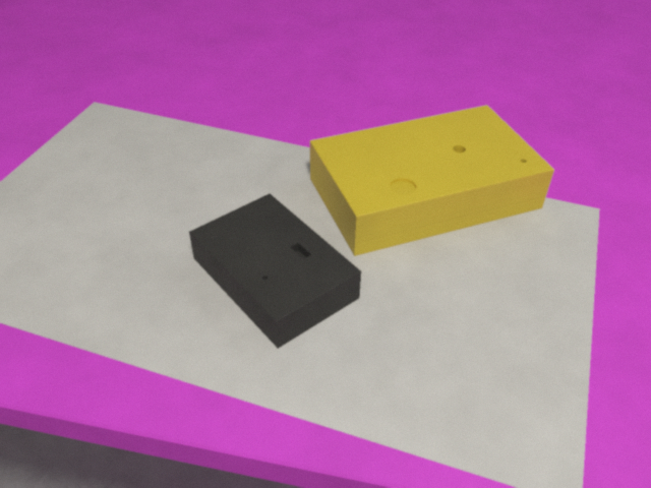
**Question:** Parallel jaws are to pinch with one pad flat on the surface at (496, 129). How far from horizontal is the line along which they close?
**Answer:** Approximately 90°

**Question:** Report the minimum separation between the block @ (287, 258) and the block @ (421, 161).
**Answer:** Approximately 29 mm

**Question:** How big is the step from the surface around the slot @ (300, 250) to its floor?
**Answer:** Approximately 9 mm

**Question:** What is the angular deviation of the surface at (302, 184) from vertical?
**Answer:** Approximately 90°

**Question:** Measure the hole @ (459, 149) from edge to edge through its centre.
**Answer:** Approximately 12 mm

